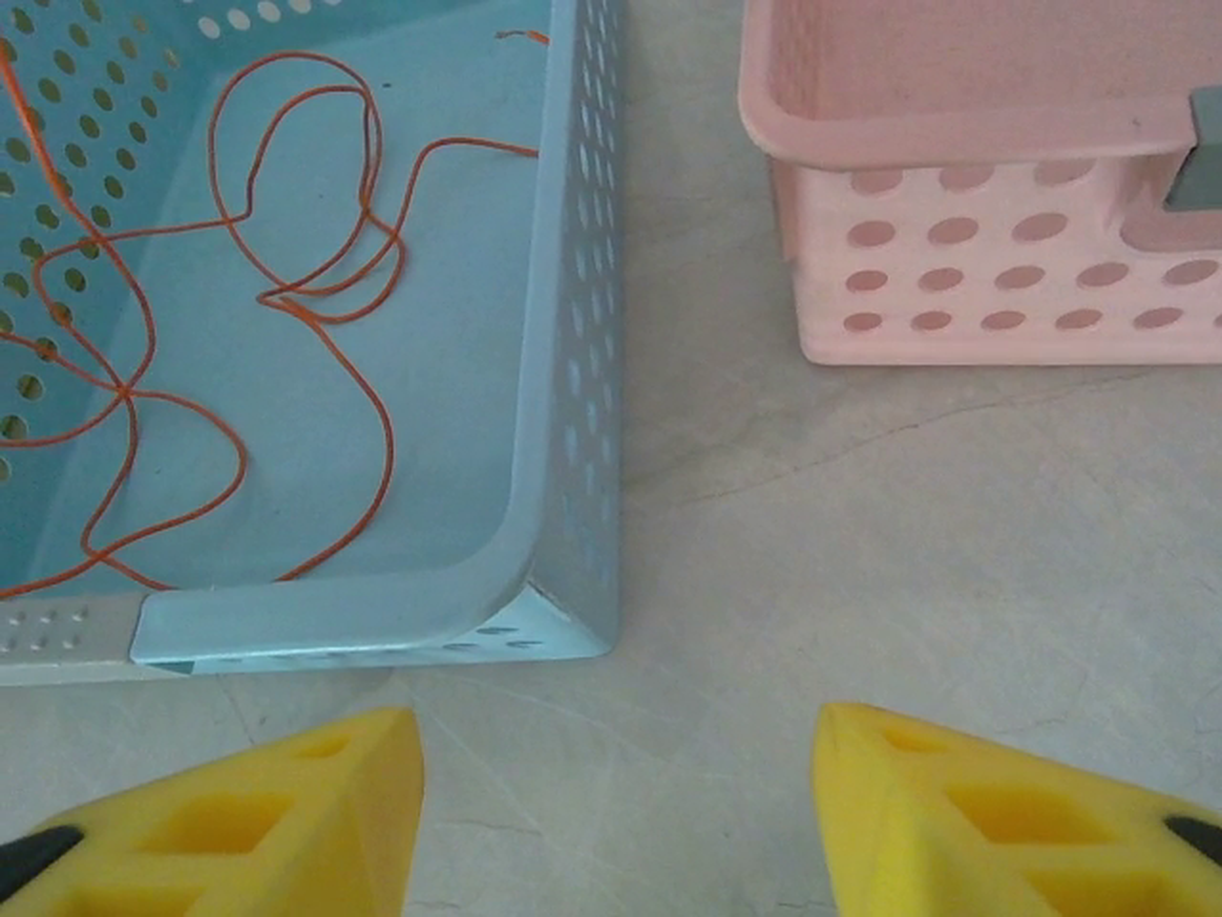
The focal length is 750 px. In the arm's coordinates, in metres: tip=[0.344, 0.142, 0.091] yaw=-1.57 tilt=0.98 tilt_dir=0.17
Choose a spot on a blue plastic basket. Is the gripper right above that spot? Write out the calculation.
Blue plastic basket: pixel (485, 562)
Going straight down, the gripper lands at: (702, 798)
Offset right in the image: about -0.016 m
Offset up in the image: about 0.023 m
Image right, in the arm's axes = (cos(yaw), sin(yaw)) = (cos(-1.57), sin(-1.57)) = (0.001, -1.000)
Image up, in the arm's axes = (-sin(yaw), cos(yaw)) = (1.000, 0.001)
Move = offset right * image right + offset up * image up = -0.016 * (0.001, -1.000) + 0.023 * (1.000, 0.001) = (0.023, 0.016) m
New position = tip + move = (0.344, 0.142) + (0.023, 0.016) = (0.367, 0.158) m
Distance to move = sqrt(0.023^2 + 0.016^2) = 0.028 m
Lined up (within 0.02 m)? 0.028 >= 0.02, so no
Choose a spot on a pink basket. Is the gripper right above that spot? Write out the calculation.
Pink basket: pixel (978, 157)
Going straight down, the gripper lands at: (702, 798)
Offset right in the image: about 0.060 m
Offset up in the image: about 0.081 m
Image right, in the arm's axes = (cos(yaw), sin(yaw)) = (cos(-1.57), sin(-1.57)) = (0.001, -1.000)
Image up, in the arm's axes = (-sin(yaw), cos(yaw)) = (1.000, 0.001)
Move = offset right * image right + offset up * image up = 0.060 * (0.001, -1.000) + 0.081 * (1.000, 0.001) = (0.081, -0.060) m
New position = tip + move = (0.344, 0.142) + (0.081, -0.060) = (0.425, 0.082) m
Distance to move = sqrt(0.081^2 + (-0.060)^2) = 0.101 m
Lined up (within 0.02 m)? 0.101 >= 0.02, so no
